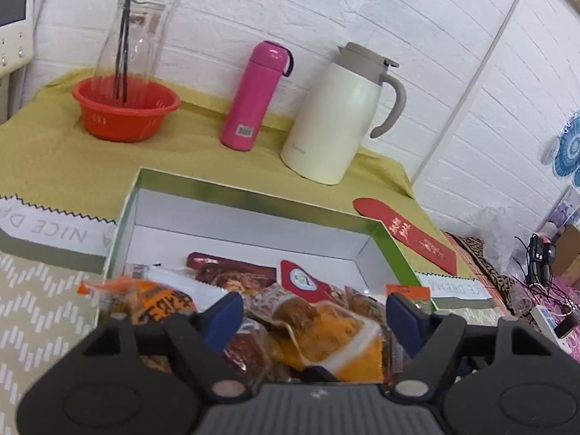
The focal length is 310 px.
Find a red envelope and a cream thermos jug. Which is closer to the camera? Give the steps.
Red envelope: at (427, 243), depth ≈ 56.7 cm
Cream thermos jug: at (336, 114), depth ≈ 51.4 cm
Depths: 51.4 < 56.7
Closer to the camera: cream thermos jug
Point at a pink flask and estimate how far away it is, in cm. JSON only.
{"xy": [269, 59], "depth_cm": 45.9}
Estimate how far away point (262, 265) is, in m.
0.324
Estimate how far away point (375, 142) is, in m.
0.700
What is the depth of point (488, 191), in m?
0.919
